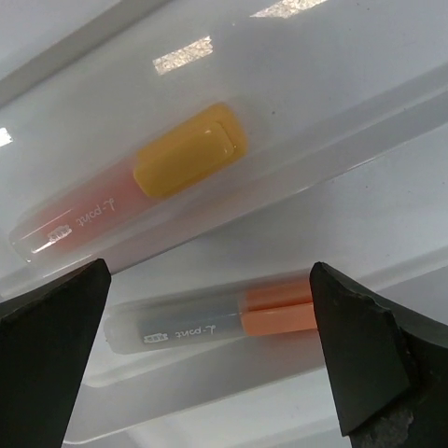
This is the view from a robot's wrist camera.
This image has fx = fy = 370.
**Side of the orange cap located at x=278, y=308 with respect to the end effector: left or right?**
right

